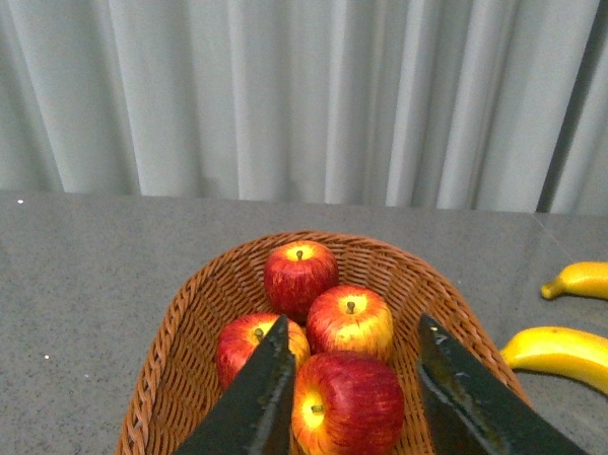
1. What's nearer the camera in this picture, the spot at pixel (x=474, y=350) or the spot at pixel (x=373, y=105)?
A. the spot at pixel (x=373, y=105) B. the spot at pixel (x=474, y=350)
B
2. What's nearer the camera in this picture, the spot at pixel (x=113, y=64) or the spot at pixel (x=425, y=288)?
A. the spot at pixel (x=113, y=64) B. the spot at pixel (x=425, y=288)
B
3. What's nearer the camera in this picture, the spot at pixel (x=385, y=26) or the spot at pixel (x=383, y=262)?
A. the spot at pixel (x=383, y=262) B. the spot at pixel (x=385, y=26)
A
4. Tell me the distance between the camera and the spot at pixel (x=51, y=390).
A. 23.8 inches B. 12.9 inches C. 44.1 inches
B
